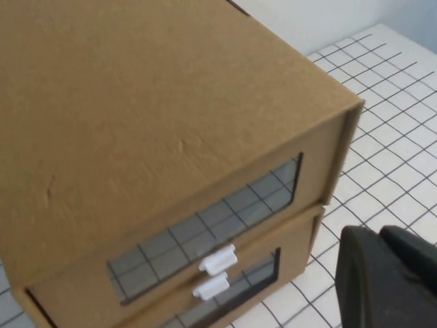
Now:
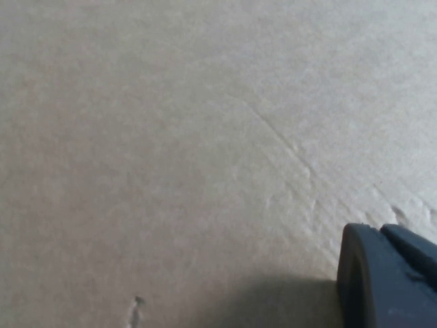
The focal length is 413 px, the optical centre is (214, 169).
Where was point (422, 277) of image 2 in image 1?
on the gripper
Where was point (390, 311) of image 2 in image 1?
on the gripper
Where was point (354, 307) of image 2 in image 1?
on the gripper
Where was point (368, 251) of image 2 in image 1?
on the gripper
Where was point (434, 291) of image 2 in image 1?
on the gripper
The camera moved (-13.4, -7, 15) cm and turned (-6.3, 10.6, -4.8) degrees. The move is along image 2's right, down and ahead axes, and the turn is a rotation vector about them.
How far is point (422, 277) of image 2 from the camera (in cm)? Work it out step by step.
Same point in image 1: it moves with the camera, so can't triangulate
Depth by eye ≈ 8.8 cm
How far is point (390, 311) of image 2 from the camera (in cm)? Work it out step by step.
Same point in image 1: it moves with the camera, so can't triangulate
Depth by eye ≈ 7.5 cm
